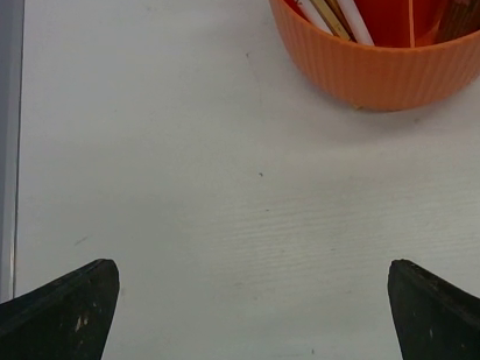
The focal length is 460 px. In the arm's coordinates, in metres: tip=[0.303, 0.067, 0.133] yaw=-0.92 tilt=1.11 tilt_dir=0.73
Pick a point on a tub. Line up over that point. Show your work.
Tub: pixel (406, 62)
Spot straight below the gripper: (298, 294)
Gap right in the picture ≈ 0.063 m
Gap up in the picture ≈ 0.099 m
Picture right, in the arm's axes = (cos(yaw), sin(yaw)) = (cos(-0.92), sin(-0.92)) = (0.606, -0.796)
Picture up, in the arm's axes = (-sin(yaw), cos(yaw)) = (0.796, 0.606)
Move = gap right × picture right + gap up × picture up = 0.063 × (0.606, -0.796) + 0.099 × (0.796, 0.606) = (0.117, 0.010) m
New position = tip + move = (0.303, 0.067) + (0.117, 0.010) = (0.420, 0.077) m
Distance to move = √(0.117² + 0.010²) = 0.117 m
Lined up before the move (within 0.02 m)? 0.117 ≥ 0.02, so no
